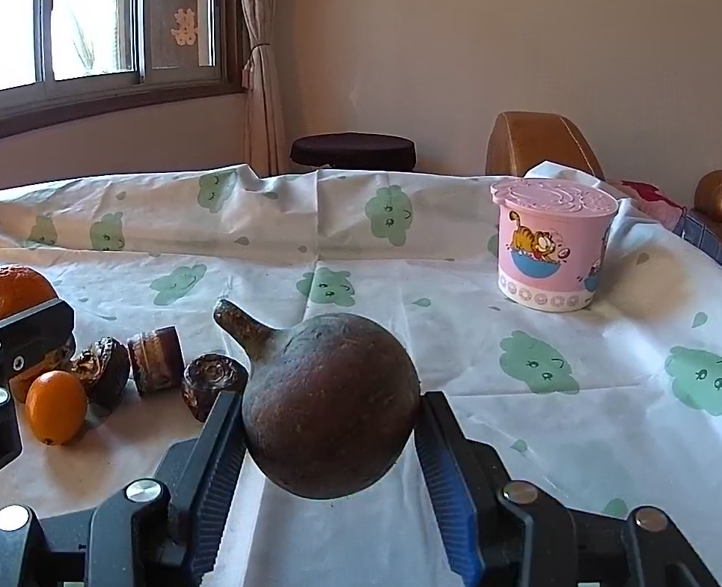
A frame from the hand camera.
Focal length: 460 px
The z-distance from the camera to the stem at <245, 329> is 4.4 inches.
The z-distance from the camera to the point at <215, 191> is 17.3 inches.
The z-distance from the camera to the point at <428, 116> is 91.3 inches.
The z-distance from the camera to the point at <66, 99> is 50.1 inches.
